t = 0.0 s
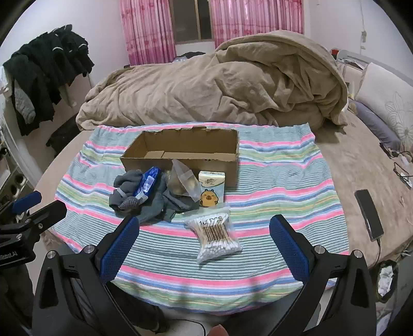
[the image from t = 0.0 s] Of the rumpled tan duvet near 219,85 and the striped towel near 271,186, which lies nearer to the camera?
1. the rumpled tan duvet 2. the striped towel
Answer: 2
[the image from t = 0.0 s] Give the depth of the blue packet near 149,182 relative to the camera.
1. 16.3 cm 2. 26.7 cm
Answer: 2
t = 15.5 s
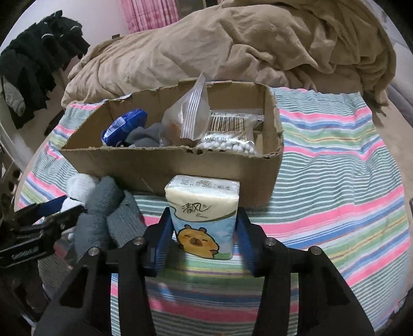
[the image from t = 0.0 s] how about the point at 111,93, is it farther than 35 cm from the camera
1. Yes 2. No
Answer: 1
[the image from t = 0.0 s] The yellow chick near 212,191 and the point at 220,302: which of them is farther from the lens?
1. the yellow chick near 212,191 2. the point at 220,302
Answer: 1
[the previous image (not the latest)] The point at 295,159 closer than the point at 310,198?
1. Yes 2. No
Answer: 2
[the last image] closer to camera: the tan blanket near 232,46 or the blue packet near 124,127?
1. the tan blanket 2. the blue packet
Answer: 2
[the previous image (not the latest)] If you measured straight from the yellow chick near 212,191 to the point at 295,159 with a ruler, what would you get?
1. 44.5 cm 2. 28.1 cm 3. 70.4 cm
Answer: 2
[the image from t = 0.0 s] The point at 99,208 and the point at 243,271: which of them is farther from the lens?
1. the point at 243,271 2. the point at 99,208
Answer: 2
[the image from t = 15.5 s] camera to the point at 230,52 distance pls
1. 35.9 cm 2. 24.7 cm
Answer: 2
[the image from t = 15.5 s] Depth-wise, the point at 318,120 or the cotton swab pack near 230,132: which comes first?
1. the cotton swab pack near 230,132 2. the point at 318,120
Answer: 1
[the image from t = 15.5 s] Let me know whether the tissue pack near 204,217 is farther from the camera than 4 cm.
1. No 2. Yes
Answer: 2
